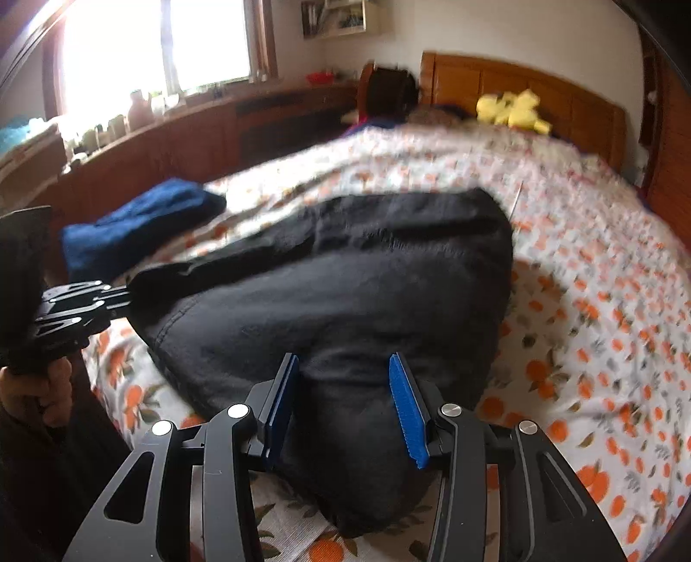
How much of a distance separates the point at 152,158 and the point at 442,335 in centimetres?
113.0

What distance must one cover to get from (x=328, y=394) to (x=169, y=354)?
0.365 feet

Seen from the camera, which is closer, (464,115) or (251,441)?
(251,441)

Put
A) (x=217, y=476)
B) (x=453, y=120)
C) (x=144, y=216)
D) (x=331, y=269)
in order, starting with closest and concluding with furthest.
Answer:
1. (x=217, y=476)
2. (x=331, y=269)
3. (x=144, y=216)
4. (x=453, y=120)

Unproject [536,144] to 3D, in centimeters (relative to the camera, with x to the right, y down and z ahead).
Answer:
(94.9, -73.8, 90.5)

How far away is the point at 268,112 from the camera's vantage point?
1070 mm

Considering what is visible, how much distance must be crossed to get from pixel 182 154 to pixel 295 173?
2.170ft

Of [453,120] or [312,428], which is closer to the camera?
[312,428]

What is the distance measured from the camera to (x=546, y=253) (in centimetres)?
32.5

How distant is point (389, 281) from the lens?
0.582 feet

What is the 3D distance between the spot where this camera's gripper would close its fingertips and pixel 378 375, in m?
0.02

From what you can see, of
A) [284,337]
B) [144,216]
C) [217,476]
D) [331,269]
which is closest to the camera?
[217,476]

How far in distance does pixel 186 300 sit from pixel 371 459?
0.550 ft

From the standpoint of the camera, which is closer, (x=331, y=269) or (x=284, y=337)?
(x=284, y=337)

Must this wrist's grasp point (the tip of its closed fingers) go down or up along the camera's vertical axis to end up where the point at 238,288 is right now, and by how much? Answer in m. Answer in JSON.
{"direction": "up", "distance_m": 0.040}

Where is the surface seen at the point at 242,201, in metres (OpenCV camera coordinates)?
(-0.204, -0.181, 0.472)

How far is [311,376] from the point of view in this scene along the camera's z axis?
0.13 meters

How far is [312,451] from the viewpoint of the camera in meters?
0.11

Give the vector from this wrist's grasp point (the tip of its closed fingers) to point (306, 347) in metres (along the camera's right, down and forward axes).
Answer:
(-0.023, -0.006, 0.016)

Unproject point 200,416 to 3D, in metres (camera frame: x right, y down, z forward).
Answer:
(-0.104, 0.088, 0.155)

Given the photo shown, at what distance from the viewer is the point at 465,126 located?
3.666 feet

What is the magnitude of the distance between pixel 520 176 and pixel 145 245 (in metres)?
0.91

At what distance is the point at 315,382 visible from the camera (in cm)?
13.1

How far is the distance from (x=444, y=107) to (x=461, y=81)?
0.25 meters

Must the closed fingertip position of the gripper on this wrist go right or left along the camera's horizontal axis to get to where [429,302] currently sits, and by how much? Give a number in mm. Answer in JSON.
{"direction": "right", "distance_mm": 52}

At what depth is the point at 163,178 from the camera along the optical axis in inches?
31.76

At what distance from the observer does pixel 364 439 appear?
0.11m
